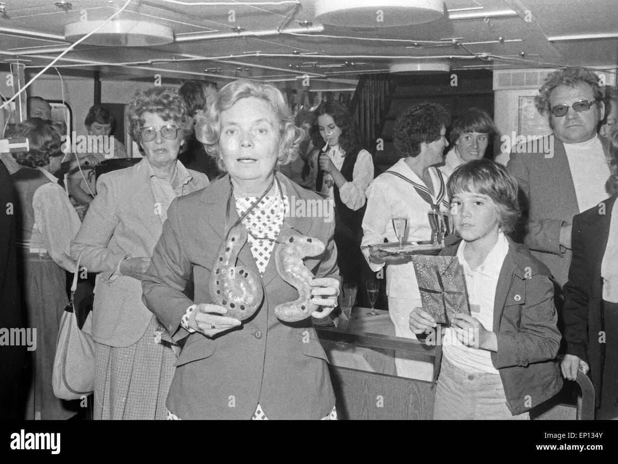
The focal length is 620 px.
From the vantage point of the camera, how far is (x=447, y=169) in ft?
10.6

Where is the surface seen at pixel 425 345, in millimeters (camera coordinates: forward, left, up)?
(2058, -385, -375)

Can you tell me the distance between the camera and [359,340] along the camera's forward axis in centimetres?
226

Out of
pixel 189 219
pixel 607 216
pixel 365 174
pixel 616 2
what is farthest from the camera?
pixel 365 174

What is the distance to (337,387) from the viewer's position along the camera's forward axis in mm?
2467

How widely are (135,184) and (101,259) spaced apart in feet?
0.91

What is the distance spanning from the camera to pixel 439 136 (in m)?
2.72

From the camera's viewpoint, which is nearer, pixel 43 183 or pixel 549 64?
pixel 43 183

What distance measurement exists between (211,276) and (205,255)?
68mm

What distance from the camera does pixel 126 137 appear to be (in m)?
4.13

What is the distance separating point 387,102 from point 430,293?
3.37m

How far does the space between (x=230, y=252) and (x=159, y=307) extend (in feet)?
0.76

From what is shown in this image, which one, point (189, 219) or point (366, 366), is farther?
point (366, 366)

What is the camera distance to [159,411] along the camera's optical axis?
2.04 metres

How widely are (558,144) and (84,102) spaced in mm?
2987

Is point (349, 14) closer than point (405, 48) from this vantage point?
Yes

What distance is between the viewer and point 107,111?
360cm

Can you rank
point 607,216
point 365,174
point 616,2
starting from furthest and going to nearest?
point 365,174 > point 616,2 > point 607,216

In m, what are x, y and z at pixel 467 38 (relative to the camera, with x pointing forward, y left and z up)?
(3.11, -0.79, 0.97)

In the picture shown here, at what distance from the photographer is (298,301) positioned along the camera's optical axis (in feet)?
4.81

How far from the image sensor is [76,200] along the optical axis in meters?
3.17

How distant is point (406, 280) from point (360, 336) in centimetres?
51

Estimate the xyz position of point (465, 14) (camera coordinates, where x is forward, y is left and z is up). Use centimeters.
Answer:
(257, -64, 90)
